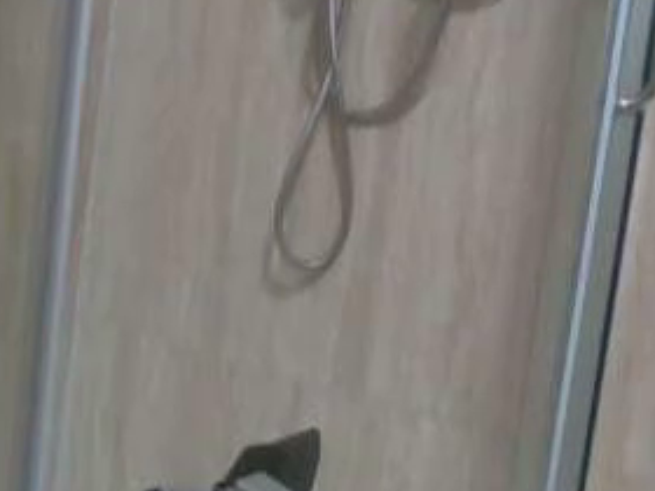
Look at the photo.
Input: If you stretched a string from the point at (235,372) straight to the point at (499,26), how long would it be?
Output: The segment joining the point at (235,372) and the point at (499,26) has a length of 63 cm.
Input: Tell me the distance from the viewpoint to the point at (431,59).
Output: In camera coordinates, the point at (431,59) has a depth of 126 cm.
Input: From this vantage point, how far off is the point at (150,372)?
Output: The depth of the point at (150,372) is 141 cm.
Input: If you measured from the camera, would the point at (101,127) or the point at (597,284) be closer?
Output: Looking at the point at (101,127) and the point at (597,284), the camera sits closer to the point at (597,284).
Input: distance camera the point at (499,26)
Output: Along the camera's viewing axis, the point at (499,26) is 123 cm out.
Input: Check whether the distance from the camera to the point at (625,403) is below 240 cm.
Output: Yes
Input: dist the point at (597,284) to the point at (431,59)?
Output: The distance separating the point at (597,284) and the point at (431,59) is roughly 52 cm.
